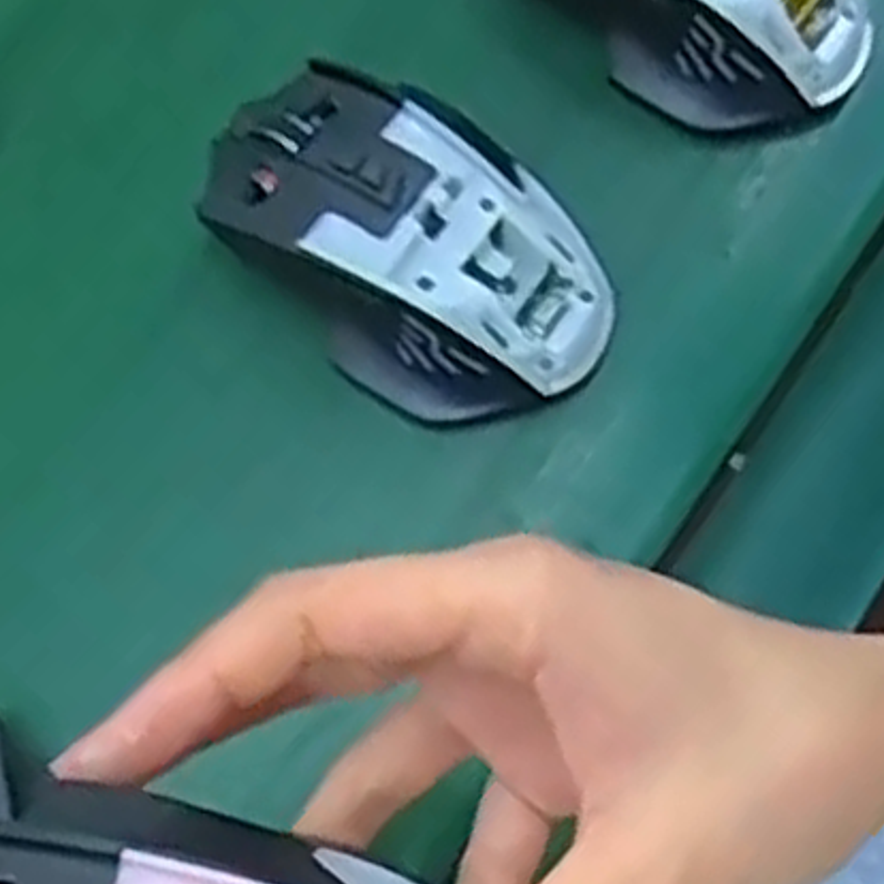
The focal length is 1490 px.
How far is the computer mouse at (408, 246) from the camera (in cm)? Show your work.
Endpoints: (271, 91), (558, 399)
Actual size: about 11.4 cm
Apparent size = sqrt((558 - 271)^2 + (399 - 91)^2) = 421 px
Depth = focal length * actual size / apparent size = 1490 * 11.4 / 421 = 40.3 cm
